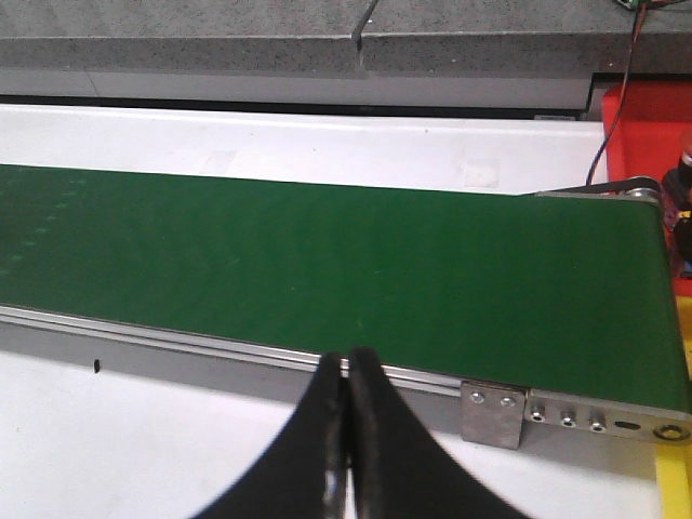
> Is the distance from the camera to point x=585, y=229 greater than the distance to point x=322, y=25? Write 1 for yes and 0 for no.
0
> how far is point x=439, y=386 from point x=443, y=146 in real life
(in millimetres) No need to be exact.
My estimate is 303 mm.
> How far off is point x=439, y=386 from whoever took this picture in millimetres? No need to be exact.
Close to 295 mm.
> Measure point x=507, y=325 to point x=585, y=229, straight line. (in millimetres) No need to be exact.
Best guess: 91 mm.
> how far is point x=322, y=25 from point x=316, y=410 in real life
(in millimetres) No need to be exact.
521 mm
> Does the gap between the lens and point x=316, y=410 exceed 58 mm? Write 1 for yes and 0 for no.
1
